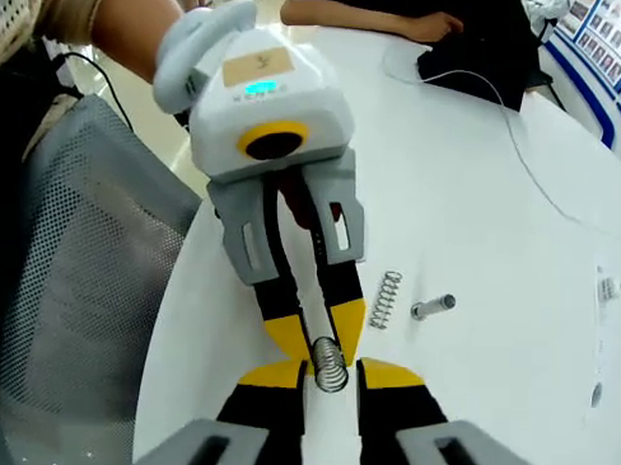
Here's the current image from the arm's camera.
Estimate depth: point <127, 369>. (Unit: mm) 211 mm.
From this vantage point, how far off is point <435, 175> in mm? 291 mm.
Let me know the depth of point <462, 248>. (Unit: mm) 253 mm.
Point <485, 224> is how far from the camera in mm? 267 mm.
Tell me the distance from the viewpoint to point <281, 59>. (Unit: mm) 82 mm.
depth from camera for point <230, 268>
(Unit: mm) 239 mm.
